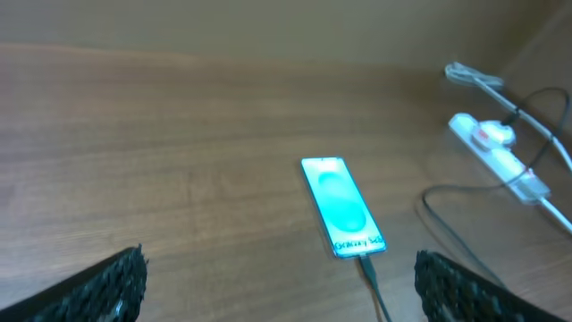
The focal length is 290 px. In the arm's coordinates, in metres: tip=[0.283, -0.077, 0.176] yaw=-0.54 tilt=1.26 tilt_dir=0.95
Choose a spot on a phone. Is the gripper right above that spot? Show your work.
Phone: pixel (352, 229)
Going straight down, the gripper lands: below the image
Error right in the image ≈ 0.127 m
Error up in the image ≈ 0.145 m
Image right, in the arm's axes = (cos(yaw), sin(yaw)) = (cos(-0.54), sin(-0.54)) = (0.858, -0.514)
Image up, in the arm's axes = (-sin(yaw), cos(yaw)) = (0.514, 0.858)
Move = error right × image right + error up × image up = 0.127 × (0.858, -0.514) + 0.145 × (0.514, 0.858) = (0.183, 0.059) m
Target = tip + move = (0.283, -0.077) + (0.183, 0.059) = (0.466, -0.018) m
Length of the move = √(0.183² + 0.059²) = 0.192 m
Lined up (within 0.02 m)? 0.192 ≥ 0.02, so no
